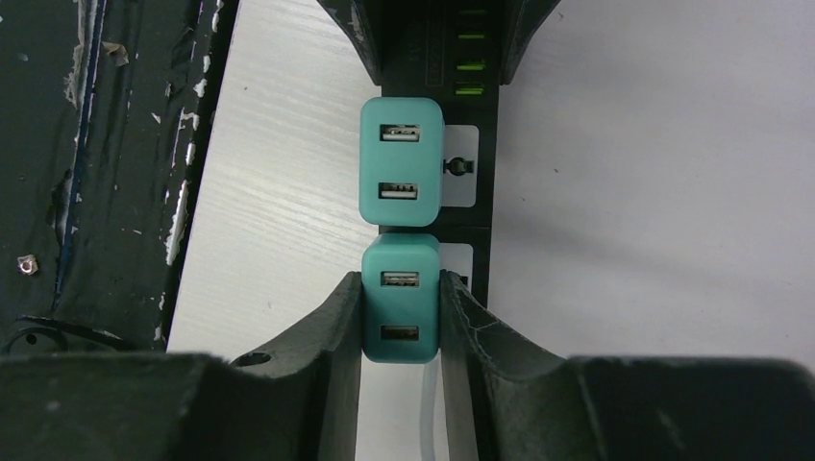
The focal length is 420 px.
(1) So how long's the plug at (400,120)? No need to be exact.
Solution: End to end, the plug at (400,120) spans about 4 cm.
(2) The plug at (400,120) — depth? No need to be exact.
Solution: The camera sees the plug at (400,120) at a depth of 13 cm.
